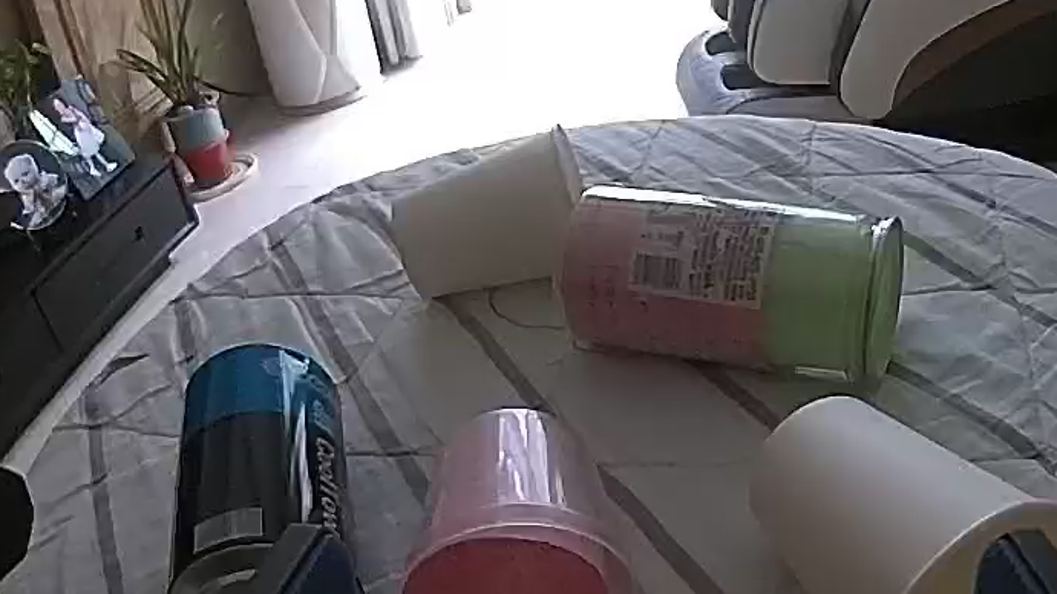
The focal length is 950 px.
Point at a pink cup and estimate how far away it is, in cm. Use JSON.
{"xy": [517, 541], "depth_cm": 25.0}
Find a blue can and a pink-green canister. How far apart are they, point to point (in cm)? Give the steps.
Blue can: at (248, 472), depth: about 27.7 cm
Pink-green canister: at (729, 280), depth: about 35.3 cm
Difference across the image: about 16.8 cm
Depth difference = 35.3 - 27.7 = 7.6 cm
Distance = sqrt(difference across the image^2 + depth difference^2) = sqrt(16.8^2 + 7.6^2) = 18.4 cm
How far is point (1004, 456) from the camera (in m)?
0.33
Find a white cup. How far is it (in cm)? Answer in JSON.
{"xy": [899, 547], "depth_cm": 22.4}
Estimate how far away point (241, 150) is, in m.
2.46
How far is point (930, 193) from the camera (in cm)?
47.9
